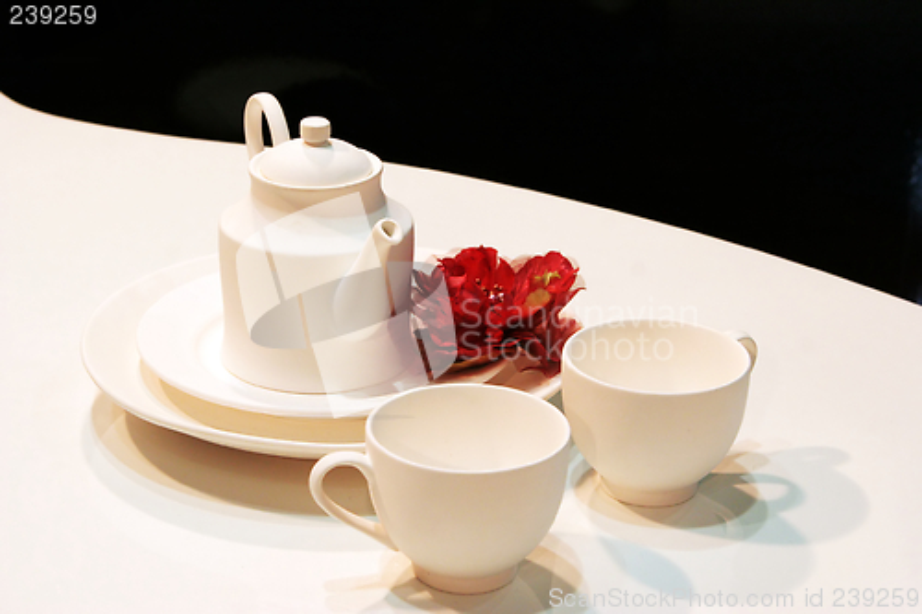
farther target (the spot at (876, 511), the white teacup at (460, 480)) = the spot at (876, 511)
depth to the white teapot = 74 cm
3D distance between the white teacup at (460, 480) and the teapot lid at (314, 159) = 23 cm
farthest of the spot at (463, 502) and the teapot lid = the teapot lid
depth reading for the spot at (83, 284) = 95 cm
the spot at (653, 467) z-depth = 69 cm
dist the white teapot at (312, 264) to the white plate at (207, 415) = 10 cm
